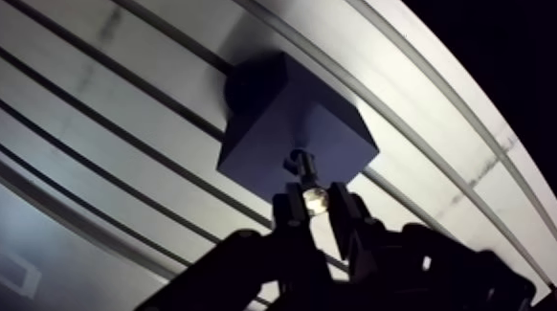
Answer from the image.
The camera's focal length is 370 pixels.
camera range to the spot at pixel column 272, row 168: 9.1 inches
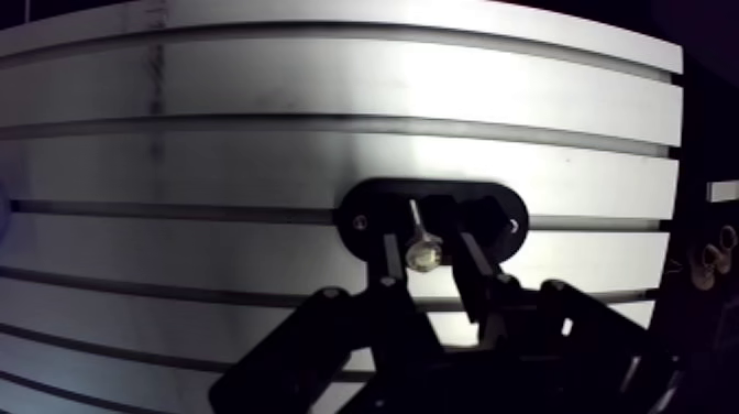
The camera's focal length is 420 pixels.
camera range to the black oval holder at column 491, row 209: 8.1 inches
